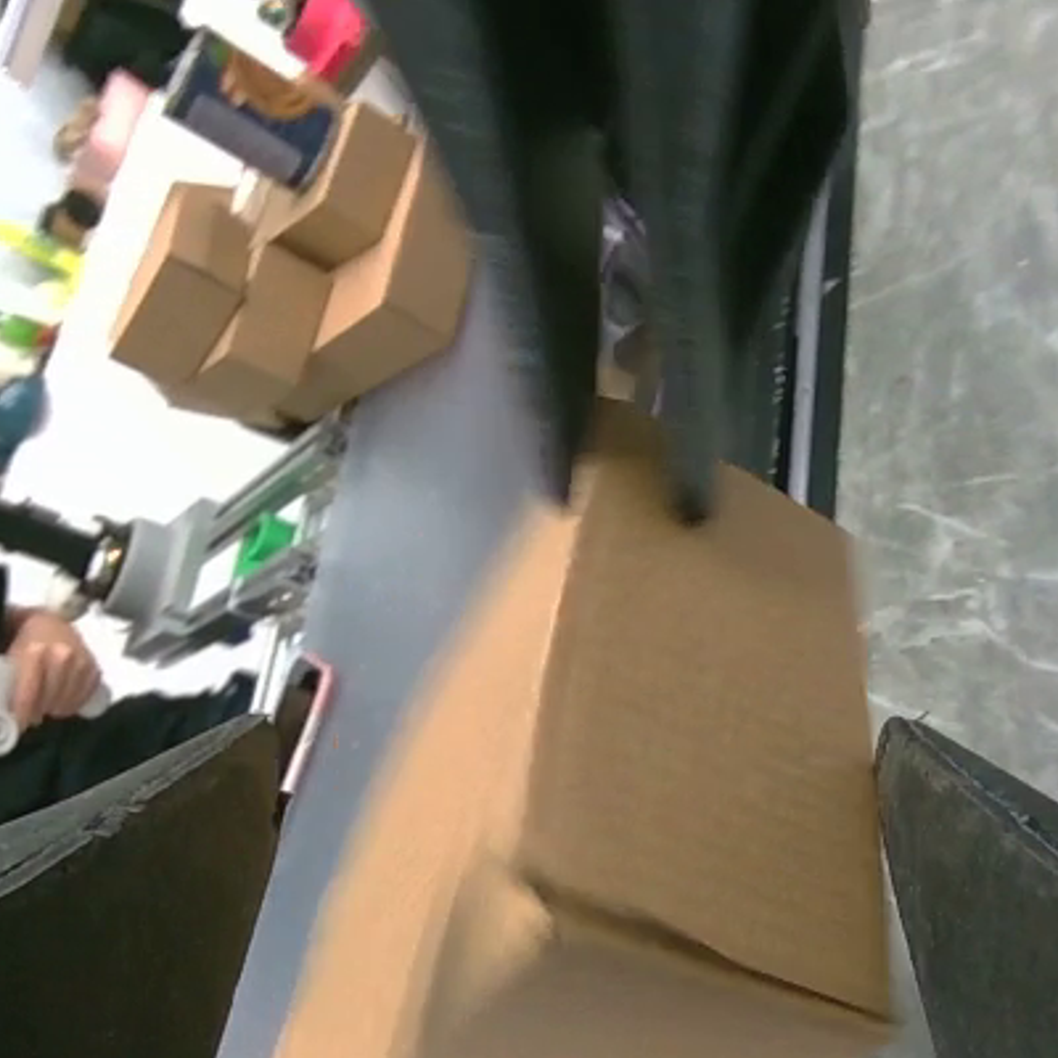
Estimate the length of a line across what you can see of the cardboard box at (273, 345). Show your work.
Actual size ≈ 6.2 cm
Opposite edges: (227, 323), (306, 362)
Apparent size = √((306 - 227)² + (362 - 323)²) = 88 px
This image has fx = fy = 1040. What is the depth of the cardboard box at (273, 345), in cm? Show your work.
Depth = focal length · actual size / apparent size = 1040 · 6.2 / 88 = 73.3 cm
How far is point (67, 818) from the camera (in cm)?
10.2
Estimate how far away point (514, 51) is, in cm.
13.4
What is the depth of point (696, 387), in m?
0.146
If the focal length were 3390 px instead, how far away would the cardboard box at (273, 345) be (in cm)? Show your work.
Depth = focal length · actual size / apparent size = 3390 · 6.2 / 88 = 238.8 cm
